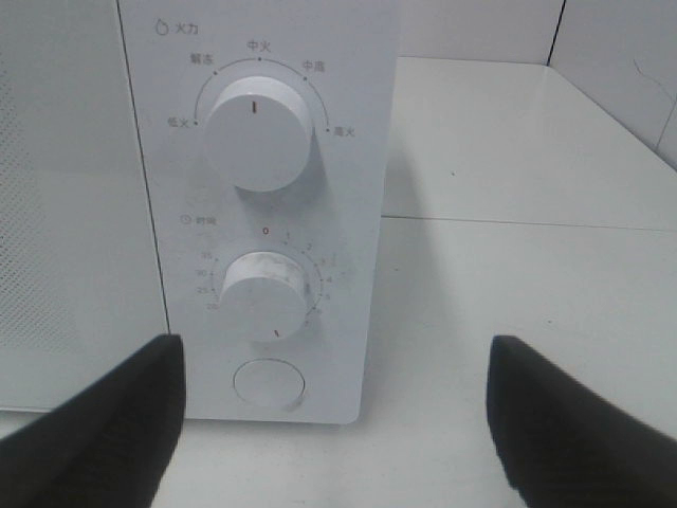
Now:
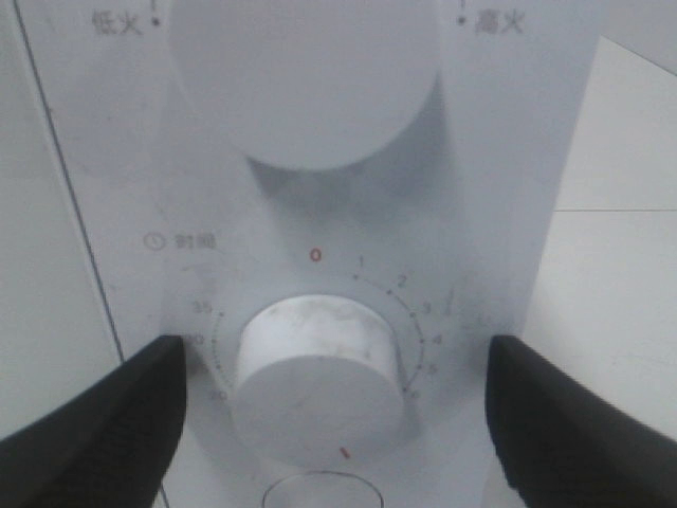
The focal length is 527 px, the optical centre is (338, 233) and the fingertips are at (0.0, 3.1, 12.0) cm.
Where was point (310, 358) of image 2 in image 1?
[258, 279]
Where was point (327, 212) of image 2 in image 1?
[271, 209]
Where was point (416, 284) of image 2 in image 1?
[316, 248]
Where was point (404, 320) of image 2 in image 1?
[311, 267]
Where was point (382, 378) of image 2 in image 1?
[294, 291]
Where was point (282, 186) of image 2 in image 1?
[249, 196]
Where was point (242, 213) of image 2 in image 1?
[230, 208]
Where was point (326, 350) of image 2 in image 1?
[266, 275]
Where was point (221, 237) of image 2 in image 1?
[219, 219]
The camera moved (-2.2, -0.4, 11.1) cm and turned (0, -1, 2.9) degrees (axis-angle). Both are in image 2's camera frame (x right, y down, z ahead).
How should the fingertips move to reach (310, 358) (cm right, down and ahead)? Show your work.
Match in image 1: (258, 279)
Lens distortion: small
Corrected for the turn = (258, 279) rotated by (0, 1, -2.9) degrees = (270, 283)
Shift in y = 283 - 358 = -75 px
Pixels from centre = 283 - 233 = 50 px
Depth = (focal length * move down - pixels from centre * move ahead) / shift = (527 * (-0.4) - 50 * 11.1) / (-75) = (-210.8 - 555) / (-75) = -765.8 / (-75) = 10.2 cm
Right of the camera = (x - centre x) * depth / focal length = (310 - 338) * 10.2 / 527 = -0.5 cm
Down from the camera = (y - centre y) * depth / focal length = (358 - 233) * 10.2 / 527 = 2.4 cm
Offset = (right, down, depth) - fingertips = (-0.5, 2.4, 10.2) - (0.0, 3.1, 12.0) = (-0.5, -0.7, -1.8) cm
Would the fingertips close on that exact spot? maybe
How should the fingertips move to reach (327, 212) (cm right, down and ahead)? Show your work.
Match in image 1: (271, 209)
Lens distortion: small
Corrected for the turn = (271, 209) rotated by (0, 1, -2.9) degrees = (279, 212)
Shift in x = 279 - 327 = -48 px
Pixels from centre = 279 - 338 = -59 px
Depth = (focal length * move right - pixels from centre * move ahead) / shift = (527 * (-2.2) - (-59) * 11.1) / (-48) = (-1159.4 - (-654.9)) / (-48) = -504.5 / (-48) = 10.5 cm
Right of the camera = (x - centre x) * depth / focal length = (327 - 338) * 10.5 / 527 = -0.2 cm
Down from the camera = (y - centre y) * depth / focal length = (212 - 233) * 10.5 / 527 = -0.4 cm
Offset = (right, down, depth) - fingertips = (-0.2, -0.4, 10.5) - (0.0, 3.1, 12.0) = (-0.2, -3.5, -1.5) cm
Would the fingertips close on that exact spot? no
